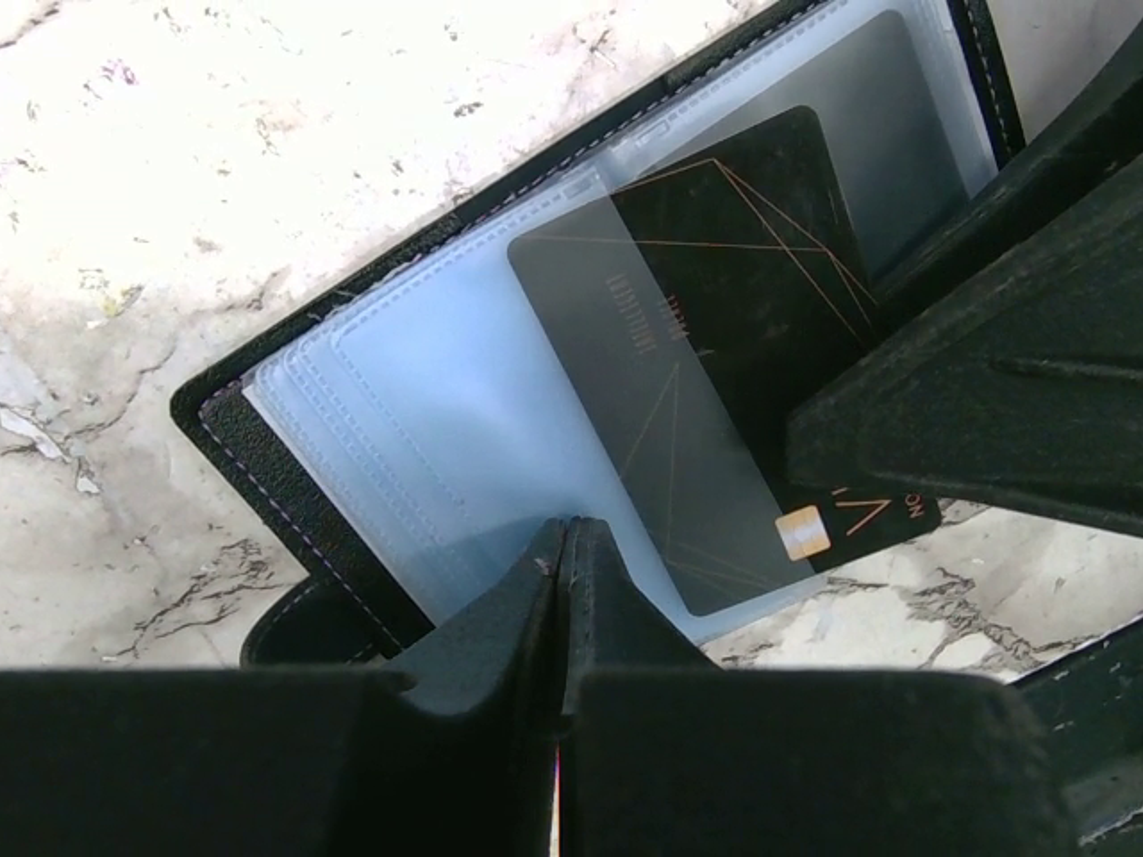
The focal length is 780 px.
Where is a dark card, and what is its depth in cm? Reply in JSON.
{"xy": [697, 284], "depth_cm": 13.9}
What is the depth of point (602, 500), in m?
0.152
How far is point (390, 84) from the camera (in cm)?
12.6
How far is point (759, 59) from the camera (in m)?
0.135
